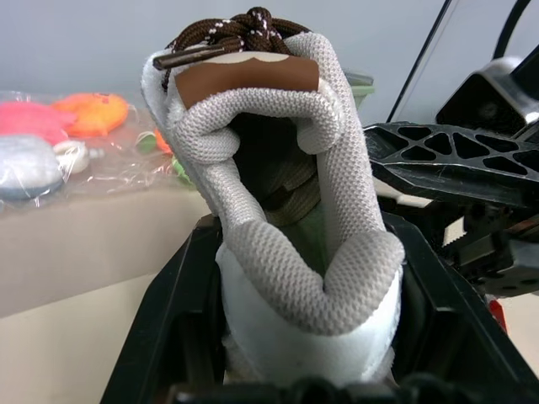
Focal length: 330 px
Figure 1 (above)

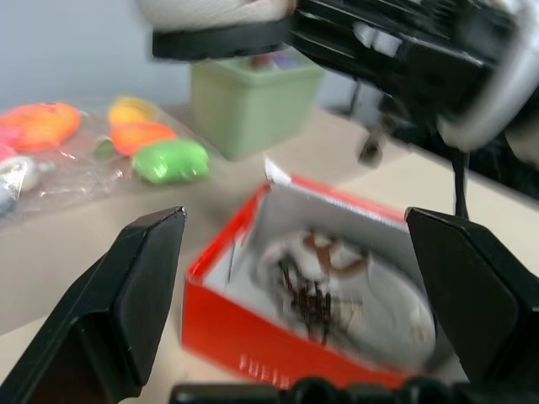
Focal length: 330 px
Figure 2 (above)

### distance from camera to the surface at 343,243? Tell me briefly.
About 28.3 centimeters from the camera.

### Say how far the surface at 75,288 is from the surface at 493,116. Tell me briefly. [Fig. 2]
My estimate is 15.1 centimeters.

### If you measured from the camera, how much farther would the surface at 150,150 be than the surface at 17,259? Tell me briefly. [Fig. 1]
14.3 centimeters, approximately.

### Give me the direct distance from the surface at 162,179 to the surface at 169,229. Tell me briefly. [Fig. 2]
Around 31.4 centimeters, point to point.

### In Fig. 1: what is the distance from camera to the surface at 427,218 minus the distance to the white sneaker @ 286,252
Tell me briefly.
Something like 6.3 centimeters.

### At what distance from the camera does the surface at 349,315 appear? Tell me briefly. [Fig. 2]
24.2 centimeters or so.

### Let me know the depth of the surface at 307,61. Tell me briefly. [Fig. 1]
The camera is 6.6 centimeters from the surface at 307,61.

